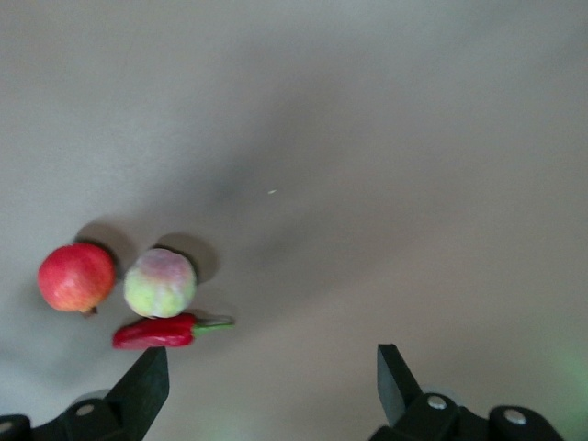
what depth is the spot at pixel column 389, row 310 at
Round it. Answer: 45 cm.
From this vantage point, how far off is the spot at pixel column 125, row 173? Round it. Answer: 38 cm.
What's the z-distance of the spot at pixel column 276, row 163 from the camera? Round it. Answer: 36 cm.
Please report the distance between the lens and the spot at pixel column 263, row 48. Round it. Answer: 30 cm.
In three-dimensional space, how far apart are the spot at pixel column 276, row 163 and the spot at pixel column 263, row 48? Round it. Answer: 11 cm.
